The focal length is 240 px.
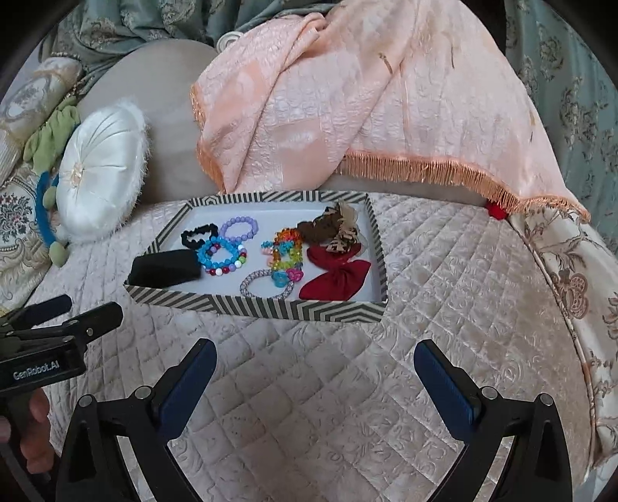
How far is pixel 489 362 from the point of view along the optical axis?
18.7 centimetres

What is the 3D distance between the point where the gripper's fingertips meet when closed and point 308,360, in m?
0.097

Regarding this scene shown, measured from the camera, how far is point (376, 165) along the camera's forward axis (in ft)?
1.317

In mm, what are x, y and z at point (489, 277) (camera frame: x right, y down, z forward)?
(257, 6, 273)

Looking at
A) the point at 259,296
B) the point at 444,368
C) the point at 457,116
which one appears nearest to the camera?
the point at 444,368

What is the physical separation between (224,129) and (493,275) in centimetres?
53.6

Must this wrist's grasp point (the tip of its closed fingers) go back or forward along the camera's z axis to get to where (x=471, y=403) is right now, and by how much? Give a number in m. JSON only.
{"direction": "back", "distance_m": 0.073}

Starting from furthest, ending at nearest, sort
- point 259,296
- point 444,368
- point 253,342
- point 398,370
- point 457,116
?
1. point 457,116
2. point 259,296
3. point 253,342
4. point 398,370
5. point 444,368

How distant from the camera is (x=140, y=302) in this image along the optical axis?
270 mm

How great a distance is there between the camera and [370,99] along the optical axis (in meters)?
0.328

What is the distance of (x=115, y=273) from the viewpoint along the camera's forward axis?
1.061 feet

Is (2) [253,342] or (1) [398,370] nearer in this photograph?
(1) [398,370]

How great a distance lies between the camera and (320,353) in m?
0.219

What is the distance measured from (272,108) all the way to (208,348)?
0.455 m

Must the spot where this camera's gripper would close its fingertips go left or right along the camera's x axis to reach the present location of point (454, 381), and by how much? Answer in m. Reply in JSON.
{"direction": "right", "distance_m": 0.052}

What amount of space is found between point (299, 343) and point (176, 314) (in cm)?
15.8

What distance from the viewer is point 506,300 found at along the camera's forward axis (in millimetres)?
241

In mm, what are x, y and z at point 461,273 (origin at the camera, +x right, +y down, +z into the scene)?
(207, 0, 282)

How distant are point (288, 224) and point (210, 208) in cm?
16.6

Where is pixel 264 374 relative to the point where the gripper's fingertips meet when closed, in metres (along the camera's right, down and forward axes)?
(-0.044, 0.057, 0.076)

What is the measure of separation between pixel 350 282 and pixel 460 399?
191 millimetres

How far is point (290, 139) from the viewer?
402mm

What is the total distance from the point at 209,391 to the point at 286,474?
0.104 m

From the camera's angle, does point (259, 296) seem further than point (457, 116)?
No

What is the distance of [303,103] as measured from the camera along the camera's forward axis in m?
0.364

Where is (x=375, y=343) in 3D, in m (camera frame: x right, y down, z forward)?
(0.064, 0.070, 0.224)
